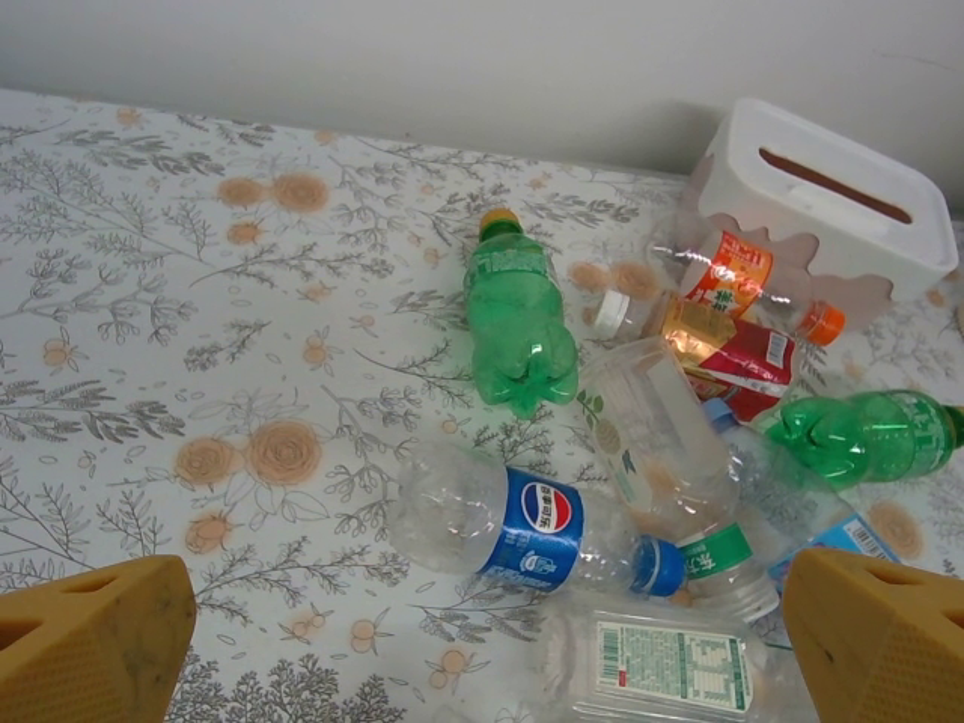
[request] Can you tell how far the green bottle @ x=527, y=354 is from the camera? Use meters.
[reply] 0.328m or so.
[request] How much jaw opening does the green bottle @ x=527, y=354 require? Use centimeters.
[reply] roughly 5.7cm
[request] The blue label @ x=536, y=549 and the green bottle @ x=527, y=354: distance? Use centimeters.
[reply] Around 10.4cm.
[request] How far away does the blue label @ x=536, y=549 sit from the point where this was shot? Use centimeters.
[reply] Maybe 27.9cm.
